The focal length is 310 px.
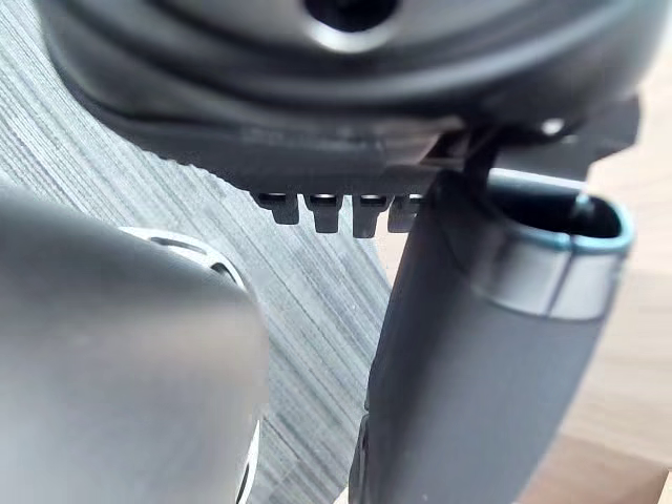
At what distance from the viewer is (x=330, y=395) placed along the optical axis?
25.47 inches

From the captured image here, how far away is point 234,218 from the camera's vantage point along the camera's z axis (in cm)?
58.8

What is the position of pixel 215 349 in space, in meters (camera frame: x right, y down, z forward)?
(-0.074, 0.045, 0.172)

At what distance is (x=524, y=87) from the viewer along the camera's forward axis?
0.04 meters

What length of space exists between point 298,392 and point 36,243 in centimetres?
55.5

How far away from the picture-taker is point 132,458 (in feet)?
0.33

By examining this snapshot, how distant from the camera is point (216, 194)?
1.893ft

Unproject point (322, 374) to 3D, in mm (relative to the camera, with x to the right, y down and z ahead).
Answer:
(-55, 220, 644)

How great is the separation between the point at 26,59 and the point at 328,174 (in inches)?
27.61

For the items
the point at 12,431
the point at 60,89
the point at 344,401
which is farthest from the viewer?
the point at 344,401

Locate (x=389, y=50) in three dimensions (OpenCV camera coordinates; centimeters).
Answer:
(0.5, -2.7, 3.9)

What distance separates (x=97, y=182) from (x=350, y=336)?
528 millimetres

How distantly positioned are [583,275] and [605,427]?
51.7 cm

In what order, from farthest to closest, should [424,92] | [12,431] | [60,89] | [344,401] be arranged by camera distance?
[344,401] → [60,89] → [12,431] → [424,92]

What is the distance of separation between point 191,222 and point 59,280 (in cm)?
48.5

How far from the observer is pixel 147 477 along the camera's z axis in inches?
4.10

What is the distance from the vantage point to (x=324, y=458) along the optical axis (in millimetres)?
631

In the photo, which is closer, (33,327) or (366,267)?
(33,327)

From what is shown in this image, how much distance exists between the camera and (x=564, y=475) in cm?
50.6

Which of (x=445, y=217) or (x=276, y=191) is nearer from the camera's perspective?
(x=445, y=217)

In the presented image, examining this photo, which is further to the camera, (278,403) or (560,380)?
(278,403)

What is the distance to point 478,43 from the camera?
0.04 m

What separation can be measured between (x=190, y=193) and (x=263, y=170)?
22.41 inches
